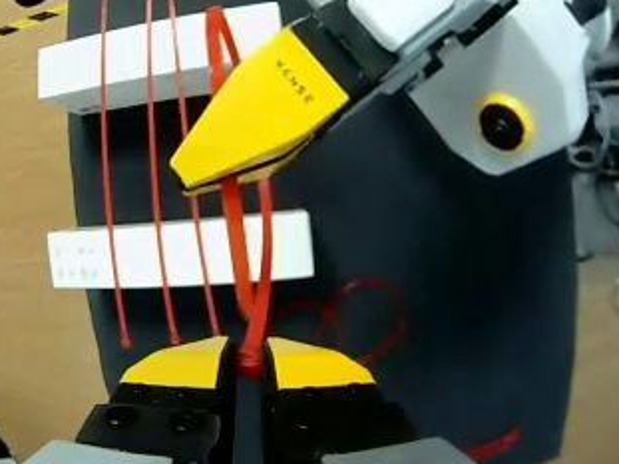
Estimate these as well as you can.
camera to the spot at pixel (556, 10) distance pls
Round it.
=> 13 cm
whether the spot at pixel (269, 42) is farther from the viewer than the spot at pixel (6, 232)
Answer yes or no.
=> no
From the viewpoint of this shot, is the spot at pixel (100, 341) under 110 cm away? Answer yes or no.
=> yes
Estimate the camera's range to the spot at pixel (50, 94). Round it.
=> 38 cm
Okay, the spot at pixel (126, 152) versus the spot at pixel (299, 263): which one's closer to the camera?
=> the spot at pixel (299, 263)
